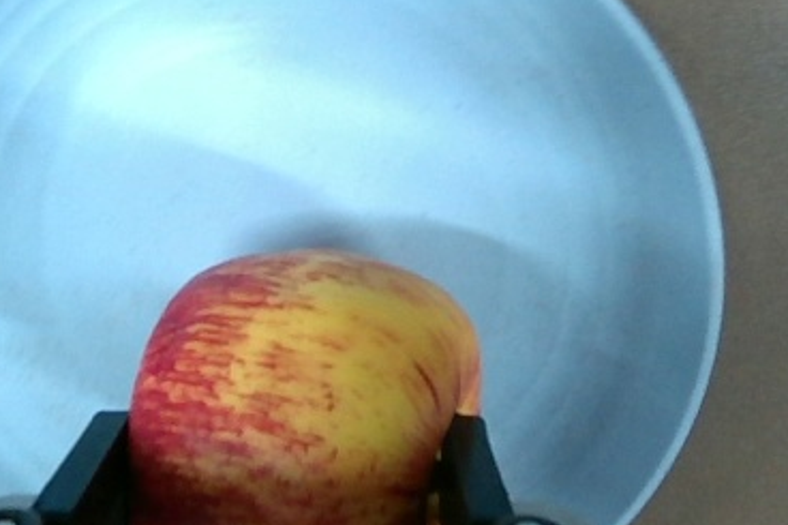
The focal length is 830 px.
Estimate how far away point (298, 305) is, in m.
0.136
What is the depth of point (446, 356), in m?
0.141
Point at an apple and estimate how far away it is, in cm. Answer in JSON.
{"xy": [300, 453], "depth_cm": 12.4}
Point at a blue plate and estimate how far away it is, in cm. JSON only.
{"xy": [76, 123], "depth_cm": 19.3}
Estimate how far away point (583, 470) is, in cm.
19.9
